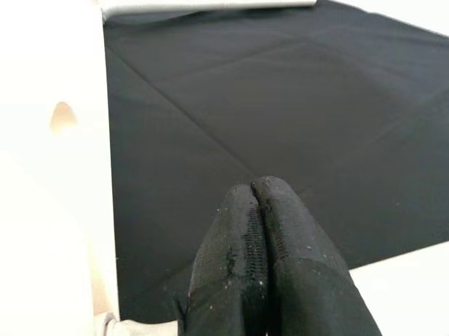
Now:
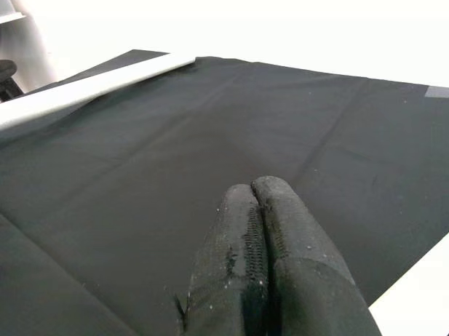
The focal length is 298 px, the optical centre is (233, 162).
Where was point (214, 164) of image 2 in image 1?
[331, 77]
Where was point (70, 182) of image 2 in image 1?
[196, 60]
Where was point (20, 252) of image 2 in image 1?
[157, 95]
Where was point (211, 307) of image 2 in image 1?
on the gripper
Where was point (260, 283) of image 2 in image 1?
on the gripper
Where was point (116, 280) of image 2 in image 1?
[242, 132]
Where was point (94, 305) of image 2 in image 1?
[225, 143]
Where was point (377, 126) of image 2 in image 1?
out of view
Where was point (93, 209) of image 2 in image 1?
[218, 82]
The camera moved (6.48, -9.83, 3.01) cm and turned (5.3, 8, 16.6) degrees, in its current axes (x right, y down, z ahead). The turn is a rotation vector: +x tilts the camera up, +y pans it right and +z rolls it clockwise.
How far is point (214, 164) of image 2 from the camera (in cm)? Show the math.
In image 1: (331, 77)
Lens distortion: small
With the camera's turn undone = (331, 77) rotated by (-5.3, -8, -16.6) degrees = (263, 91)
Parallax in y = 91 - 164 = -73 px
Pixels from centre = 91 - 162 = -71 px
Depth = (focal length * move down - pixels from centre * move ahead) / parallax = (298 * (-9.83) - (-71) * 3.01) / (-73) = (-2929.34 - (-213.71)) / (-73) = -2715.63 / (-73) = 37.2 cm
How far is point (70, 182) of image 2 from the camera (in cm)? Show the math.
In image 1: (196, 60)
Lens distortion: small
With the camera's turn undone = (196, 60) rotated by (-5.3, -8, -16.6) degrees = (131, 108)
Parallax in y = 108 - 182 = -74 px
Pixels from centre = 108 - 162 = -54 px
Depth = (focal length * move down - pixels from centre * move ahead) / parallax = (298 * (-9.83) - (-54) * 3.01) / (-74) = (-2929.34 - (-162.54)) / (-74) = -2766.8 / (-74) = 37.4 cm
